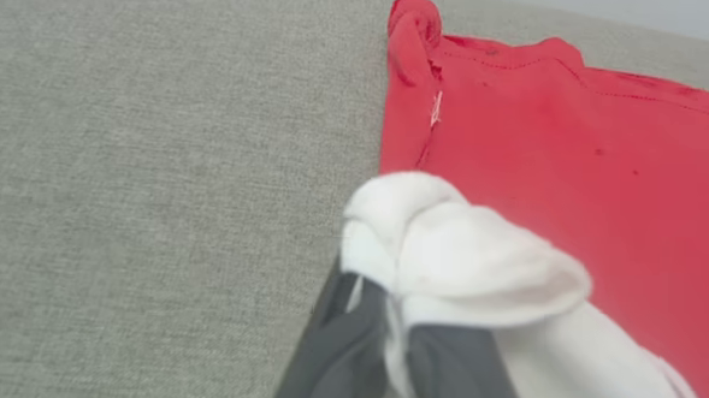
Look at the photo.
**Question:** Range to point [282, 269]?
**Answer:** 7.9 in.

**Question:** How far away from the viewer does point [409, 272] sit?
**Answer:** 3.3 in.

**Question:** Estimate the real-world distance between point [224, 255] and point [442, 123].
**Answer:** 4.5 in.

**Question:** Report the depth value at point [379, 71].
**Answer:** 11.5 in.

